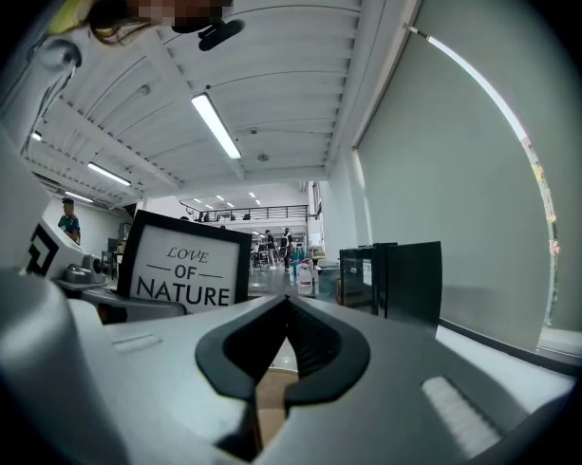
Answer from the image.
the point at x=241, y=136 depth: 196 cm
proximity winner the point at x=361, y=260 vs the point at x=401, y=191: the point at x=361, y=260
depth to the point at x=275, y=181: 309 cm
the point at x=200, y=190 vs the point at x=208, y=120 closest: the point at x=208, y=120
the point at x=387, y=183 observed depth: 129 cm
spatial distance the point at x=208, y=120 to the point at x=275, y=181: 195 cm
